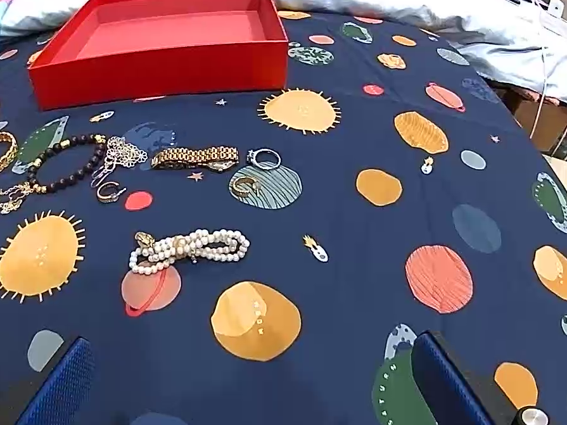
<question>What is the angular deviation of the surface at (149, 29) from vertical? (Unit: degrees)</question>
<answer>around 88 degrees</answer>
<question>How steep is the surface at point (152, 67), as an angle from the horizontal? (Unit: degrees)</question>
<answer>around 89 degrees</answer>
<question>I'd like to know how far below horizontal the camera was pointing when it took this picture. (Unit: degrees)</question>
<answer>around 48 degrees</answer>
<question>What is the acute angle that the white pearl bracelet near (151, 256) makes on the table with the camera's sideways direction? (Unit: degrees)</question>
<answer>around 7 degrees</answer>
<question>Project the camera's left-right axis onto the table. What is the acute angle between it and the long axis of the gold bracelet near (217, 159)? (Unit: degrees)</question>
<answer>around 7 degrees</answer>
